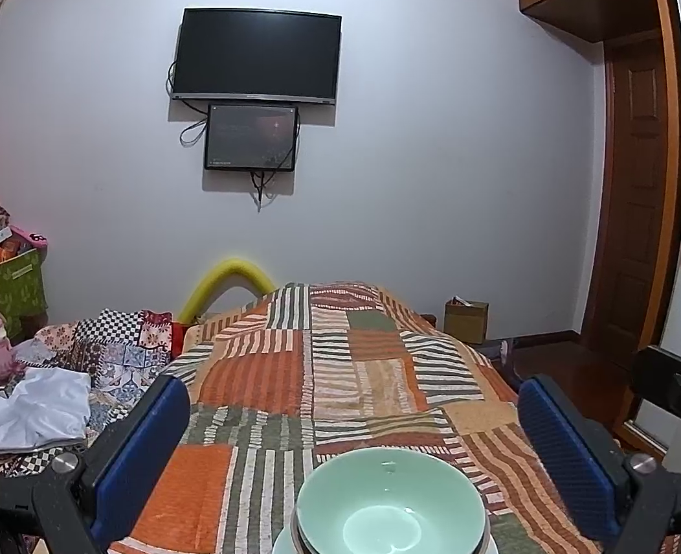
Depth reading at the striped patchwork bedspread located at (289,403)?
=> about 0.62 metres
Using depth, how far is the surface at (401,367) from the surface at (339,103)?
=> about 1.37 metres
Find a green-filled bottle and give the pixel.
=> no green-filled bottle visible
